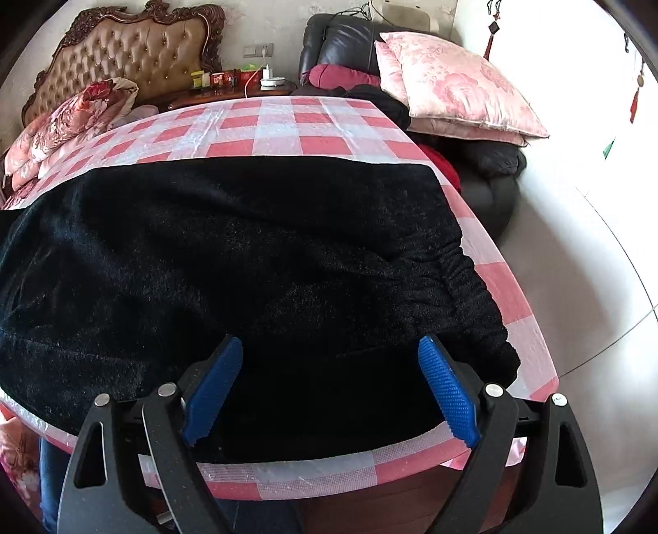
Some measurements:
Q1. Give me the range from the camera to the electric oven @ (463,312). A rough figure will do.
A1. I can't tell, because I don't see any electric oven.

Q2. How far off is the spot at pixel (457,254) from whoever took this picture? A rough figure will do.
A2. approx. 15 centimetres

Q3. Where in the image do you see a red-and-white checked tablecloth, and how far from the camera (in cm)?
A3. (317,123), 33 centimetres

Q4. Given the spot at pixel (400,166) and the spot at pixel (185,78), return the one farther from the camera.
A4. the spot at pixel (185,78)

